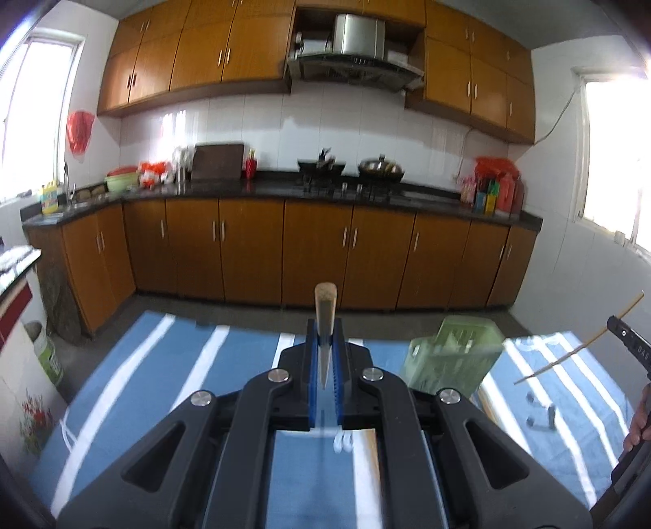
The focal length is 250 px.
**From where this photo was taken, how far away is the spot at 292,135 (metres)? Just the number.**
1.67

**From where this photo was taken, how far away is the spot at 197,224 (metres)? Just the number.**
1.34

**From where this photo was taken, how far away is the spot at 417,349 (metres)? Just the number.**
0.30

